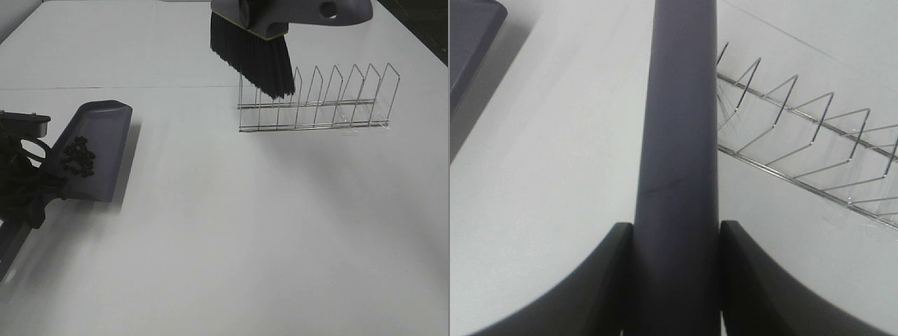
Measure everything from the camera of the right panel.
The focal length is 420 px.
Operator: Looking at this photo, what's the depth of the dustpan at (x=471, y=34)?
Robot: about 0.423 meters
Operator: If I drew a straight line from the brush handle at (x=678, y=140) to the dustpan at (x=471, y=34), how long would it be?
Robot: about 0.384 meters
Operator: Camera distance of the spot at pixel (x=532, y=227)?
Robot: about 0.403 meters
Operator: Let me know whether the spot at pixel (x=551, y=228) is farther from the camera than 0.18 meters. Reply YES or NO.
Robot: YES
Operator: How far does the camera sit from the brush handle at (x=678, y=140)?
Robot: about 0.122 meters
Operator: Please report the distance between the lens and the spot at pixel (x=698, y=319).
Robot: about 0.104 meters
